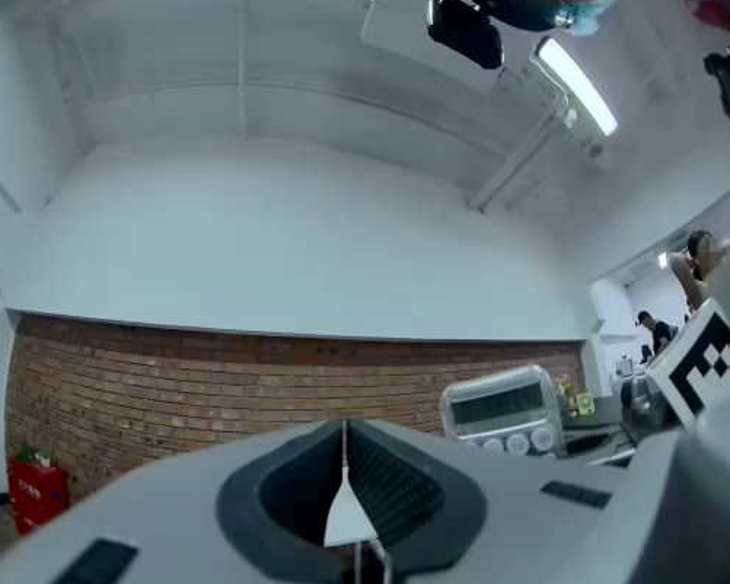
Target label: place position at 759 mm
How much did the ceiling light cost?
Can't tell from the photo.
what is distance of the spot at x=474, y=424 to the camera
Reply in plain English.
Roughly 15.5 centimetres.
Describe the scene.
A gripper's fingers hold a pale, flared tool in a room with a brick lower wall and a white upper wall. A device with a dark screen and round knobs sits behind it, and a lit tube light hangs from the ceiling. People are visible through an opening on the right.
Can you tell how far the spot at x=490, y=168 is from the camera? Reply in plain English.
Somewhere near 202.0 centimetres.
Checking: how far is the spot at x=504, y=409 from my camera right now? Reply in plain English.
14.6 centimetres from the camera.
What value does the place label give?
759 mm
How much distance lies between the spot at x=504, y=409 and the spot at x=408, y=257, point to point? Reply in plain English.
My estimate is 135.3 centimetres.
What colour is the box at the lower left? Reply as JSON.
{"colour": "red"}
